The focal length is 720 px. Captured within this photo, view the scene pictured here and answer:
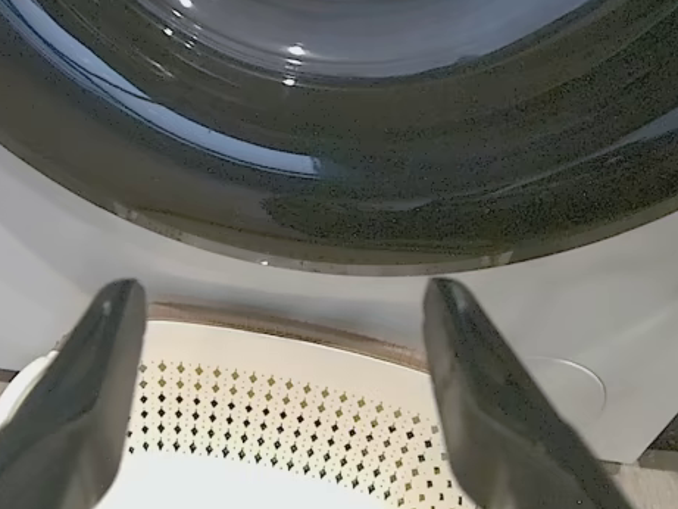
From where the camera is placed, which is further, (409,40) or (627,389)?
(627,389)

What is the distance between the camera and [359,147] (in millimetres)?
344

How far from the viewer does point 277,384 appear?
1.618ft

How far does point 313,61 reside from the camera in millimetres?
352

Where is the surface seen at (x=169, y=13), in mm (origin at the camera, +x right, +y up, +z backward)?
(-80, 114, -332)

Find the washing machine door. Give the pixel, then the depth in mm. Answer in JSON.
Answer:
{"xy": [380, 165], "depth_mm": 347}

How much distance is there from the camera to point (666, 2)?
29.3 cm

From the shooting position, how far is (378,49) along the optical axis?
0.351 m

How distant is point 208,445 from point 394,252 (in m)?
0.258

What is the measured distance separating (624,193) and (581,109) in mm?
44

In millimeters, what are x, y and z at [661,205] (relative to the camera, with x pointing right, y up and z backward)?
(144, 22, -333)

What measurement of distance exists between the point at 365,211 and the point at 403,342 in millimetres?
149

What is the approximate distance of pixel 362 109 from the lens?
1.105 ft

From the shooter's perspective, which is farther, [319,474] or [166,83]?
[319,474]

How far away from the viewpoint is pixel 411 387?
0.473 m

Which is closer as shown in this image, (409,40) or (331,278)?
(409,40)

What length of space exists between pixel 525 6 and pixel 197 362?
0.986 ft

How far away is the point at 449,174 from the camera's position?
1.128 feet
